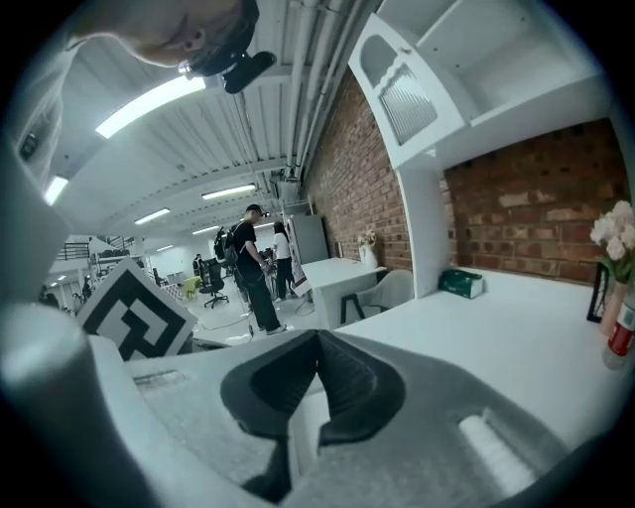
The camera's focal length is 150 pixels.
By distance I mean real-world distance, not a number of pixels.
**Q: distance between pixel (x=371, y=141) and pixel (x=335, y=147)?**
approx 70.7 centimetres

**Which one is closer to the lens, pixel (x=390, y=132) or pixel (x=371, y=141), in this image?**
That's pixel (x=390, y=132).

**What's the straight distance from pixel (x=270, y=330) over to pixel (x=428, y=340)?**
Estimated: 193.4 centimetres.

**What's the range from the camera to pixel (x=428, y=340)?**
It's 32.4 centimetres away.

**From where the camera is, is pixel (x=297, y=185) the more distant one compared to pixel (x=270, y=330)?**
yes

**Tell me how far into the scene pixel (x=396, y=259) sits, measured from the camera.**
The depth is 106.6 centimetres.

